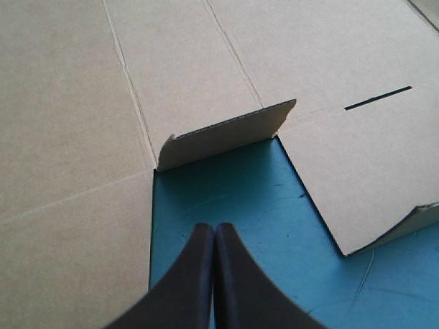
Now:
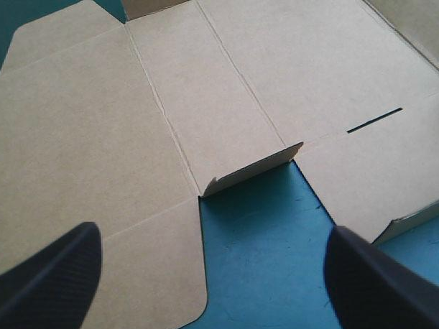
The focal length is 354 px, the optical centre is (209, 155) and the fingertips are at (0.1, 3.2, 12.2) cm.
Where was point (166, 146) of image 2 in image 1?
[122, 105]
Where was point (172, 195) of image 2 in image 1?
[121, 165]
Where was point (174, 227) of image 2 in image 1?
[117, 205]
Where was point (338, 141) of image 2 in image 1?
[333, 119]
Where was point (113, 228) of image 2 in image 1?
[37, 201]
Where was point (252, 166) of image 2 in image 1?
[223, 125]
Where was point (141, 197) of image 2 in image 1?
[80, 164]
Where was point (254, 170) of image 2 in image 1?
[227, 138]
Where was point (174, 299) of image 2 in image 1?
[105, 299]
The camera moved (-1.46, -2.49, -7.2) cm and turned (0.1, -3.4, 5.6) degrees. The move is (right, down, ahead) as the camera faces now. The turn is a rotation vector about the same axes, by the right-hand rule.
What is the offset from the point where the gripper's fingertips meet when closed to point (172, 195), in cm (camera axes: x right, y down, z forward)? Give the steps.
Match in image 1: (121, 165)
Lens distortion: small
Without the rotation = (121, 165) rotated by (-0.1, 3.4, -5.6) degrees = (144, 173)
Disparity in x = 144 - 172 = -28 px
Pixels from centre = 144 - 209 = -65 px
Depth = (focal length × move right - pixels from centre × move ahead) / disparity = (354 × (-1.46) - (-65) × (-7.2)) / (-28) = (-516.84 - 468) / (-28) = -984.84 / (-28) = 35.2 cm
Right of the camera = (x - centre x) × depth / focal length = (172 - 209) × 35.2 / 354 = -3.7 cm
Down from the camera = (y - centre y) × depth / focal length = (195 - 155) × 35.2 / 354 = 4.0 cm
Offset = (right, down, depth) - fingertips = (-3.7, 4.0, 35.2) - (0.1, 3.2, 12.2) = (-3.8, 0.8, 23.0) cm
Between the fingers? no
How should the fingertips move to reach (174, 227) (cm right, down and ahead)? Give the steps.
Match in image 1: (117, 205)
Lens distortion: small
Without the rotation = (117, 205) rotated by (-0.1, 3.4, -5.6) degrees = (144, 213)
Disparity in x = 144 - 174 = -30 px
Pixels from centre = 144 - 209 = -65 px
Depth = (focal length × move right - pixels from centre × move ahead) / disparity = (354 × (-1.46) - (-65) × (-7.2)) / (-30) = (-516.84 - 468) / (-30) = -984.84 / (-30) = 32.8 cm
Right of the camera = (x - centre x) × depth / focal length = (174 - 209) × 32.8 / 354 = -3.2 cm
Down from the camera = (y - centre y) × depth / focal length = (227 - 155) × 32.8 / 354 = 6.7 cm
Offset = (right, down, depth) - fingertips = (-3.2, 6.7, 32.8) - (0.1, 3.2, 12.2) = (-3.3, 3.5, 20.6) cm
Between the fingers? no
